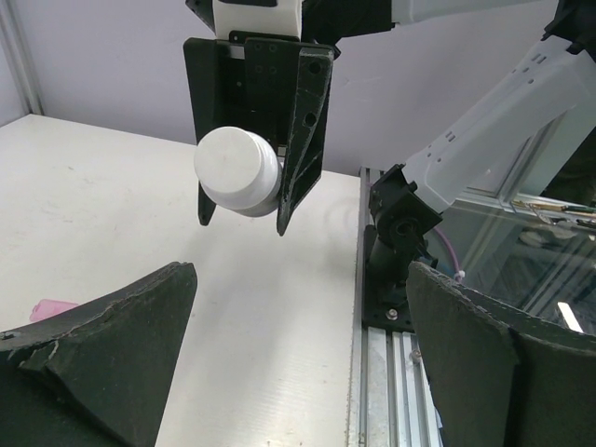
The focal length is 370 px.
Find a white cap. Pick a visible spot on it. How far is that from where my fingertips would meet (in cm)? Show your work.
Where the fingertips would meet: pixel (298, 271), depth ≈ 14.9 cm
White cap: pixel (237, 165), depth ≈ 20.3 cm
Ahead = object depth - fingertip depth = 20.3 - 14.9 = 5.4 cm
Right of the fingertips ≈ -3.4 cm
Down from the fingertips ≈ -5.2 cm
Total distance = √(ahead² + right² + down²) = √(5.4² + (-3.4)² + (-5.2)²) = 8.2 cm
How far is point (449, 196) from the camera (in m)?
0.41
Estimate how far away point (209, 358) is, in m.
0.38
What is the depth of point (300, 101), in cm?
24.4
